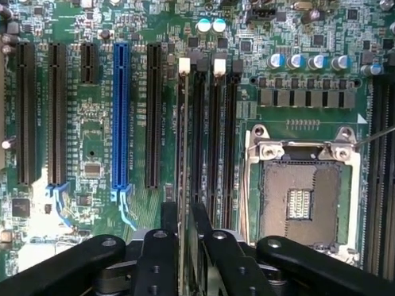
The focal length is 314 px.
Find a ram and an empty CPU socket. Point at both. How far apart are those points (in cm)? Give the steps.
Ram: at (182, 162), depth ≈ 20.2 cm
Empty CPU socket: at (300, 198), depth ≈ 20.1 cm
Offset in the image plane ≈ 7.9 cm
Depth offset = 20.2 − 20.1 = 0.1 cm
Straight-line distance = √(offset in the image plane² + depth offset²) = √(7.9² + 0.1²) = 7.9 cm
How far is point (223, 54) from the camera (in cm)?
19.8
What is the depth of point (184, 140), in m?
0.201
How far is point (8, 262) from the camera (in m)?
0.209
